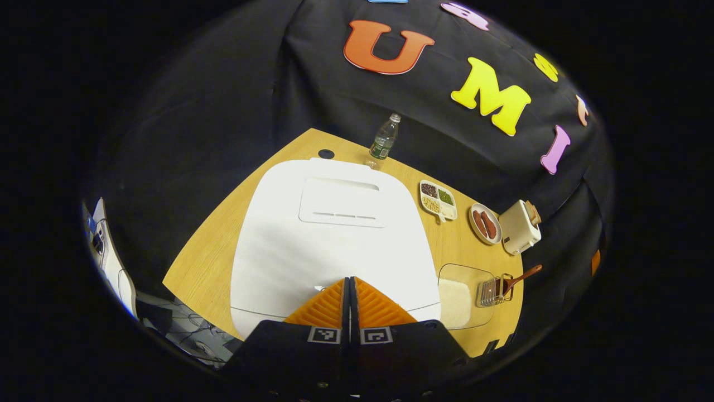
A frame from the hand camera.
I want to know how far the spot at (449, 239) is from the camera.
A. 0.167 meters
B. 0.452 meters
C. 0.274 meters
B. 0.452 meters
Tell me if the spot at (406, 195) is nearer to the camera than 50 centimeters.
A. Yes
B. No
A. Yes
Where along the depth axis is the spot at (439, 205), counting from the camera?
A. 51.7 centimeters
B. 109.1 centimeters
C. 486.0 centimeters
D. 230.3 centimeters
A. 51.7 centimeters
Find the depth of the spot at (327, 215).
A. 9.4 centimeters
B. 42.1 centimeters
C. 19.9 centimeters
C. 19.9 centimeters
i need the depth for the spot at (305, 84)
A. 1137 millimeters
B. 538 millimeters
B. 538 millimeters
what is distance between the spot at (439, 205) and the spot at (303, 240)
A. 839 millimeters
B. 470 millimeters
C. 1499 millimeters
B. 470 millimeters
